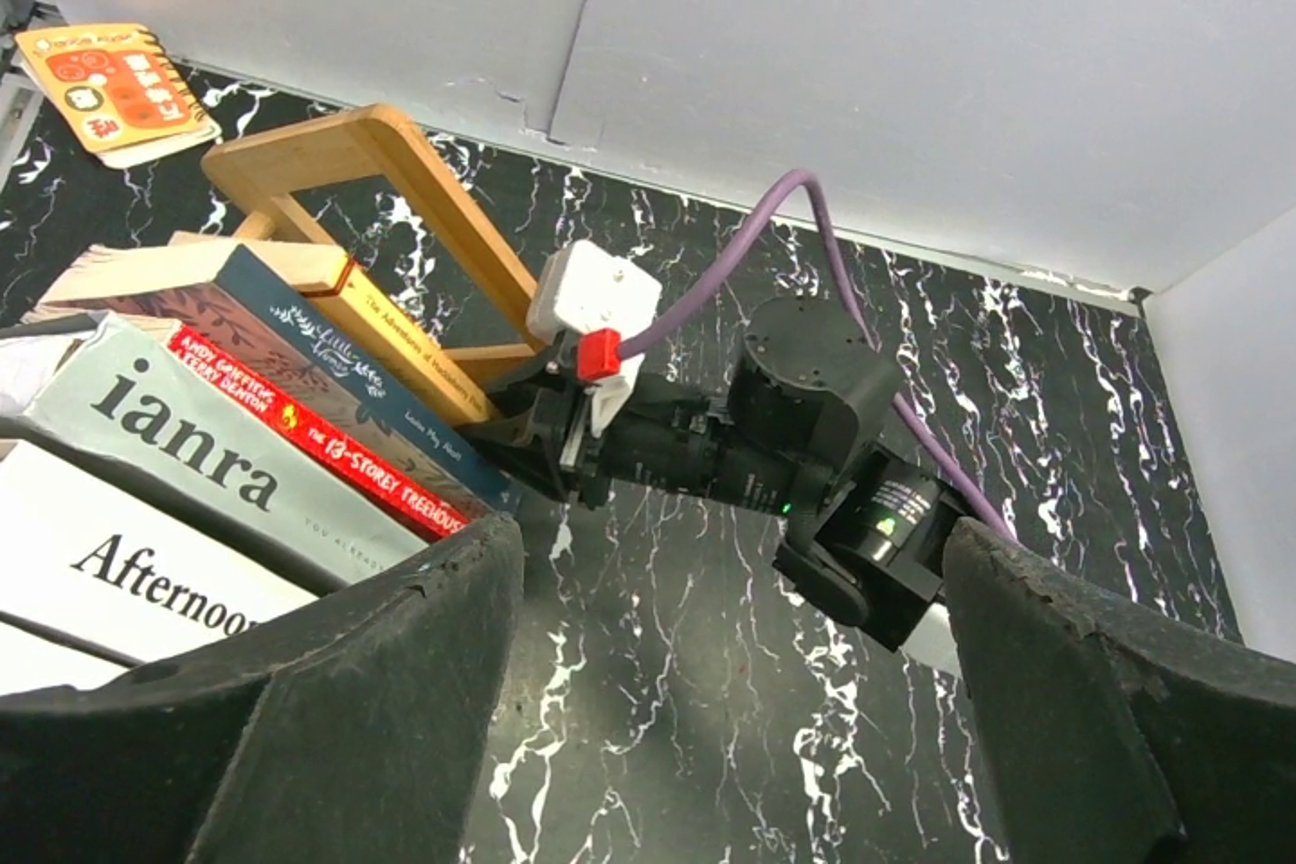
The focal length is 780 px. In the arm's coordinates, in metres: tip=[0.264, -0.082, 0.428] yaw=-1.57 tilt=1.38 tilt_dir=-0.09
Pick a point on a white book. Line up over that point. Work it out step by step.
White book: pixel (114, 576)
Spot straight below the gripper: (465, 748)
Error right in the image: about -0.137 m
Error up in the image: about 0.019 m
Image right, in the arm's axes = (cos(yaw), sin(yaw)) = (cos(-1.57), sin(-1.57)) = (0.001, -1.000)
Image up, in the arm's axes = (-sin(yaw), cos(yaw)) = (1.000, 0.001)
Move = error right * image right + error up * image up = -0.137 * (0.001, -1.000) + 0.019 * (1.000, 0.001) = (0.019, 0.137) m
New position = tip + move = (0.264, -0.082) + (0.019, 0.137) = (0.283, 0.055) m
Distance to move = sqrt(0.019^2 + 0.137^2) = 0.138 m
Lined up already (within 0.02 m)? 0.138 >= 0.02, so no
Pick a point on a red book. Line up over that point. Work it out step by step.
Red book: pixel (341, 454)
Spot straight below the gripper: (465, 748)
Error right in the image: about -0.090 m
Error up in the image: about 0.097 m
Image right, in the arm's axes = (cos(yaw), sin(yaw)) = (cos(-1.57), sin(-1.57)) = (0.001, -1.000)
Image up, in the arm's axes = (-sin(yaw), cos(yaw)) = (1.000, 0.001)
Move = error right * image right + error up * image up = -0.090 * (0.001, -1.000) + 0.097 * (1.000, 0.001) = (0.097, 0.090) m
New position = tip + move = (0.264, -0.082) + (0.097, 0.090) = (0.361, 0.008) m
Distance to move = sqrt(0.097^2 + 0.090^2) = 0.132 m
Lined up already (within 0.02 m)? 0.132 >= 0.02, so no
